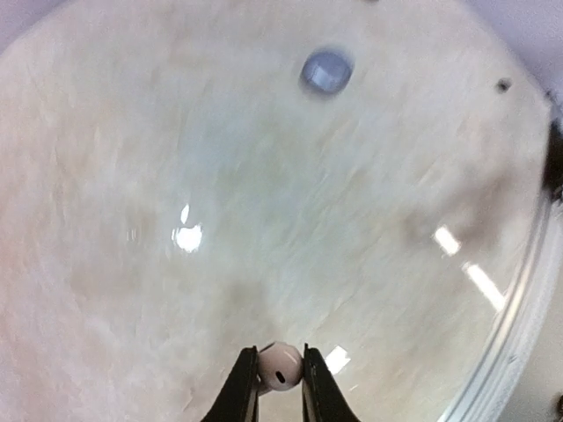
Q1. Could you check if point [449, 247] is closer to the camera than 20 centimeters? Reply YES or NO.
A1. NO

Q2. Is it point [478, 157] or point [318, 260] that's farther from the camera?
A2. point [478, 157]

Q3. Between point [407, 152] and point [44, 209], which is nearer the lens?
A3. point [44, 209]

Q4. Guess how far point [223, 102] is from the lens.
A4. roughly 28.0 centimeters

Q5. Guess how far point [280, 59] is from the lens.
A5. roughly 30.5 centimeters

